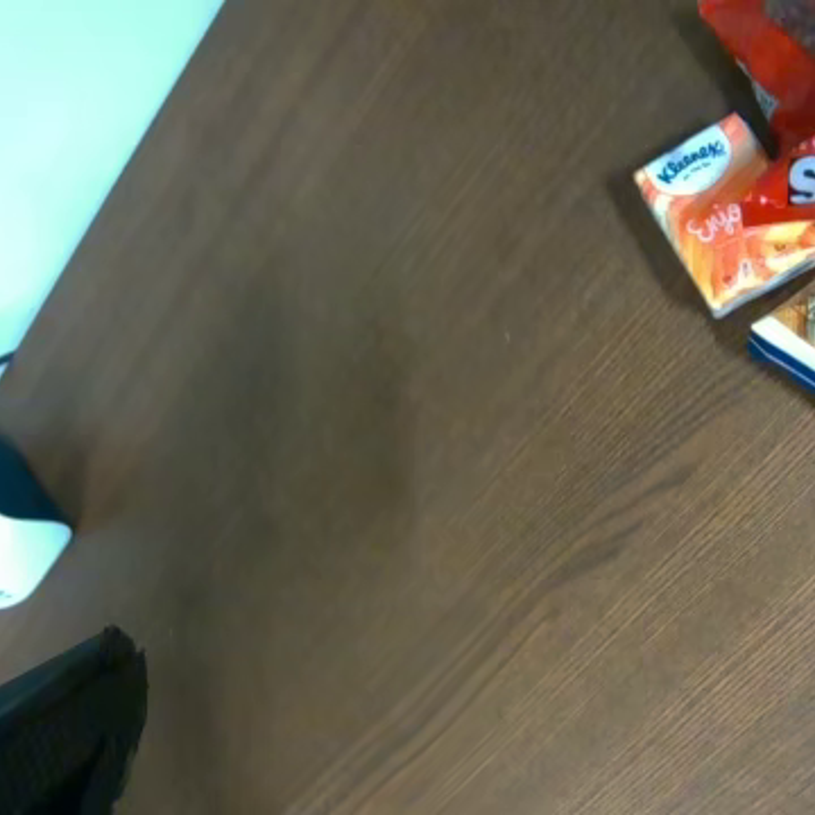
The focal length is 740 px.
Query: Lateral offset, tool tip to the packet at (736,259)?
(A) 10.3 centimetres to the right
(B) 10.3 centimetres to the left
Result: (A)
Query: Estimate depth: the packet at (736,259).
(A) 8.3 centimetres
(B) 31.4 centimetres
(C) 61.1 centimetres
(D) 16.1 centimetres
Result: (B)
